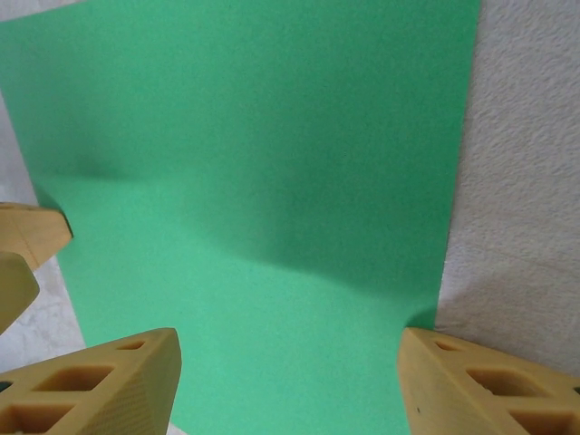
deeper object, point column 86, row 136 vs point column 439, row 164 ... point column 86, row 136
point column 477, row 187 depth ... 7 cm
point column 476, row 232 z-depth ... 7 cm
point column 400, row 36 depth value ... 7 cm
point column 86, row 136–point column 439, row 164 distance ... 13 cm
